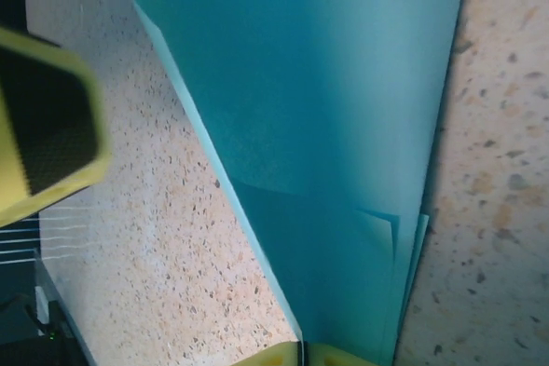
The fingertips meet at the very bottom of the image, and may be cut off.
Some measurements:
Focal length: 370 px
From the lens, the light-blue paper near (311,97) is about 3.4 in away.
Depth aside, aligning with the light-blue paper near (311,97) needs a move of 0.1 in right and 2.4 in up.
